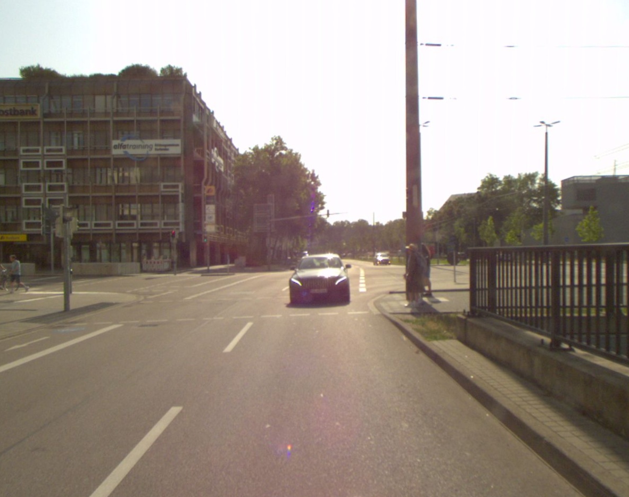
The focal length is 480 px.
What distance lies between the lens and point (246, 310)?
14058 millimetres

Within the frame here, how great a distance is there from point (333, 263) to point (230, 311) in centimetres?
447

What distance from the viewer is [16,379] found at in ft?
22.7

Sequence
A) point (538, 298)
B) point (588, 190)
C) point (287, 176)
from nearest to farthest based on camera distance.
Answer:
1. point (538, 298)
2. point (287, 176)
3. point (588, 190)

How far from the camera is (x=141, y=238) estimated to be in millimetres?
52757

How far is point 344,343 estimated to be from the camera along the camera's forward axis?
860 centimetres

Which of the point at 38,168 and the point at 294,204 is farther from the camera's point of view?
the point at 294,204

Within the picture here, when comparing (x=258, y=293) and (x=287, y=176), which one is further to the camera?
(x=287, y=176)

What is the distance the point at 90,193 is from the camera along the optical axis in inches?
2040

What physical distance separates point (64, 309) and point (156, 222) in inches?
1577

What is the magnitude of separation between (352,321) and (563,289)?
270 inches

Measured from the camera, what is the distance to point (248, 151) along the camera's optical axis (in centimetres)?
6239

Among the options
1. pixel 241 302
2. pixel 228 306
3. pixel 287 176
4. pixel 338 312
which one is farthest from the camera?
pixel 287 176

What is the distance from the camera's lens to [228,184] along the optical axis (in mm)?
73771

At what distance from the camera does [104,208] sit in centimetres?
5305

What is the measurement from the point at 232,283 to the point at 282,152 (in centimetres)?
4098

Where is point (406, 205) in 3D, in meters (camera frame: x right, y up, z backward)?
(2.57, 1.21, -13.68)

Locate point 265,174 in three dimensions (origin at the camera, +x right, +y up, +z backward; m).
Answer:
(-5.81, 8.78, -57.96)

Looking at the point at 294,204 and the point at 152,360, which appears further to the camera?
the point at 294,204

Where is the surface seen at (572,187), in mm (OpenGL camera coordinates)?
(41298, 9783, -78412)

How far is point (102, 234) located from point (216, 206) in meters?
12.8

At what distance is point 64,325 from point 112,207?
43.9m

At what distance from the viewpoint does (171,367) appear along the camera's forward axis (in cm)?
733
